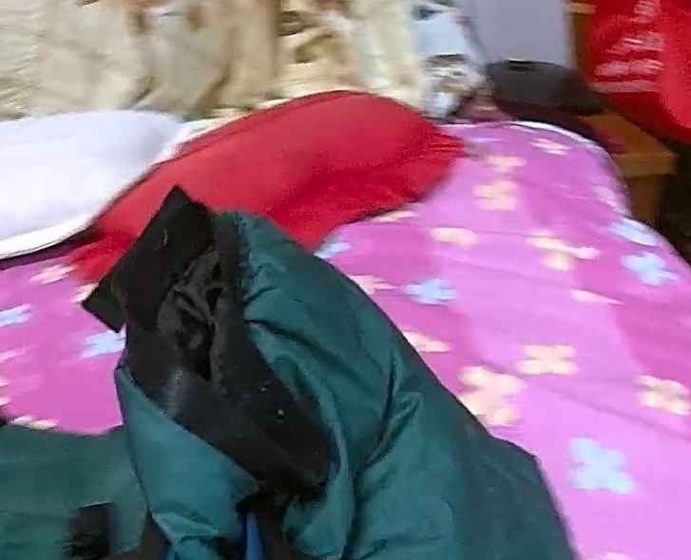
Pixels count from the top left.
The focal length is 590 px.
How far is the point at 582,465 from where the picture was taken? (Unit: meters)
0.302 meters from the camera.
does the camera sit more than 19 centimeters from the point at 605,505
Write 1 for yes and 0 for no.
1
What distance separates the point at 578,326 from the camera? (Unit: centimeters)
Estimated at 40.1 centimeters.
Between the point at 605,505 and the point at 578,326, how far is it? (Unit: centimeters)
15.1 centimeters or so.
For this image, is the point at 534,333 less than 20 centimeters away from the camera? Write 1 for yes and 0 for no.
0
